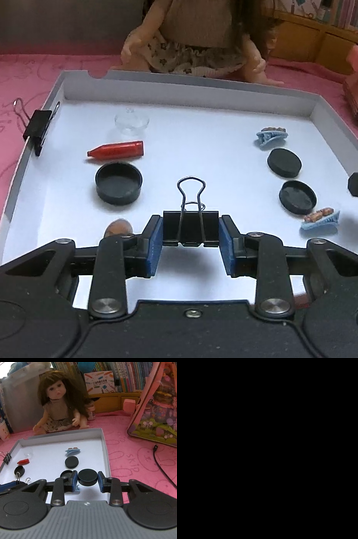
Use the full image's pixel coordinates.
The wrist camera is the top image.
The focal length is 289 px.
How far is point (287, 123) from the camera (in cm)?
32.2
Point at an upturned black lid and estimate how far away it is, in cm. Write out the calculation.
Location: (118, 182)
Opposite edges: (95, 183), (141, 183)
Size in the image = 141 - 95 = 46 px
True size ≈ 3.3 cm
Distance = focal length · true size / size in the image = 289 · 3.3 / 46 = 20.7 cm
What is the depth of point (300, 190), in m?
0.239
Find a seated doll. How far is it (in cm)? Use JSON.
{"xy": [205, 7], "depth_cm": 32.3}
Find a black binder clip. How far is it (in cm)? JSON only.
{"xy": [190, 218], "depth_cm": 15.1}
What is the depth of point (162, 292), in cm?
15.6
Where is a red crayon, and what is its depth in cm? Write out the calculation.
Location: (117, 150)
Opposite edges: (87, 155), (143, 148)
Size in the image = √((143 - 87)² + (155 - 148)²) = 56 px
True size ≈ 4.6 cm
Distance = focal length · true size / size in the image = 289 · 4.6 / 56 = 23.7 cm
